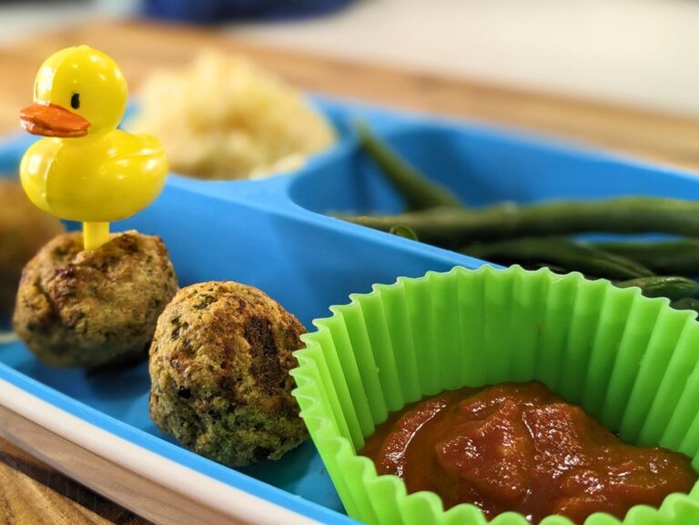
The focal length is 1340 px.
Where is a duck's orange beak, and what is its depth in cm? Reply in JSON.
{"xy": [53, 121], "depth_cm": 20.1}
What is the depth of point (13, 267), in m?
0.26
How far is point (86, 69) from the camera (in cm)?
20.5
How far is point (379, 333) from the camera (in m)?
0.21
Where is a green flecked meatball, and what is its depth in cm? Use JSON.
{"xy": [226, 373], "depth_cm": 20.3}
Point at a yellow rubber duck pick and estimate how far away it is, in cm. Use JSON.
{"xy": [87, 146], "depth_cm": 21.0}
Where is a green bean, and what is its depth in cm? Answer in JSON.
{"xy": [559, 256], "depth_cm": 24.8}
